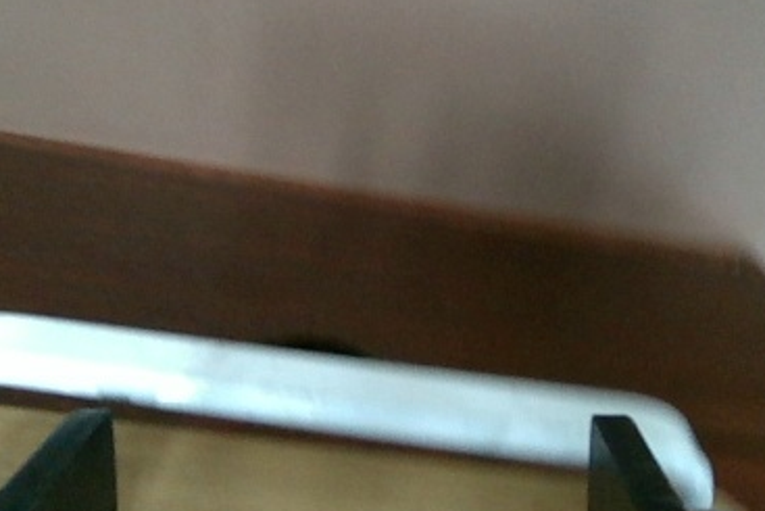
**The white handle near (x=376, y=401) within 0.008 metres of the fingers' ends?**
no

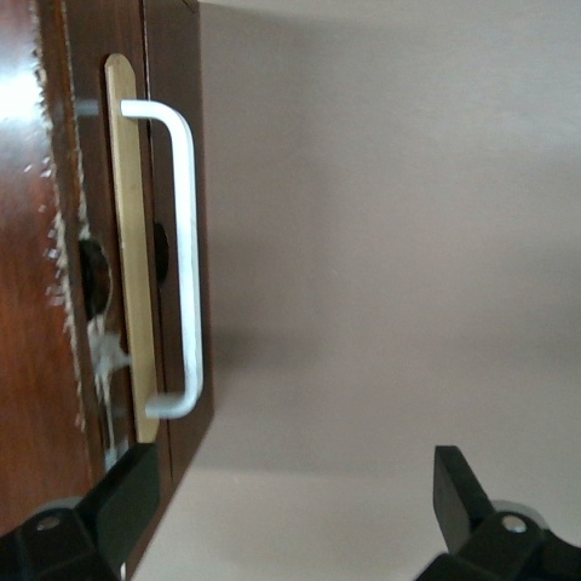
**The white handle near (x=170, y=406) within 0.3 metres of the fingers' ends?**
yes

